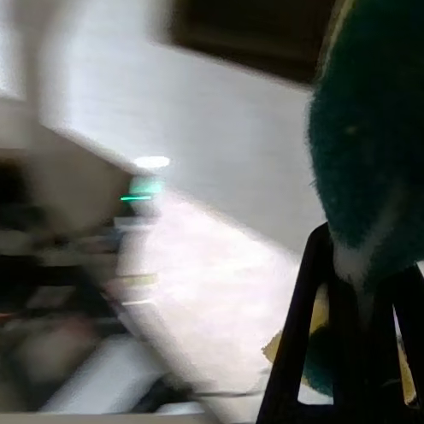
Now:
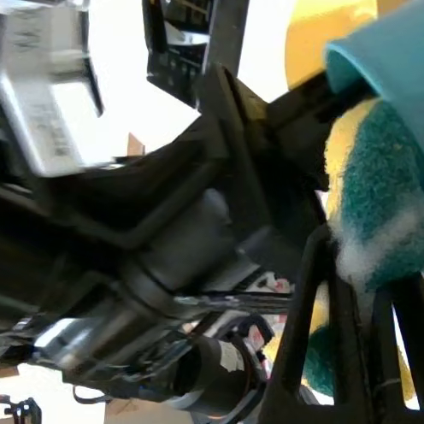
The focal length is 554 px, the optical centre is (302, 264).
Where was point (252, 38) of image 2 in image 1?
out of view
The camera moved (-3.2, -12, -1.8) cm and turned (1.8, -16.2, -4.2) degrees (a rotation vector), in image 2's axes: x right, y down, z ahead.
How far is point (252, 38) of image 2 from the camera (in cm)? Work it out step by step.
Match in image 1: out of view, so can't triangulate
Depth by eye ≈ 60.1 cm
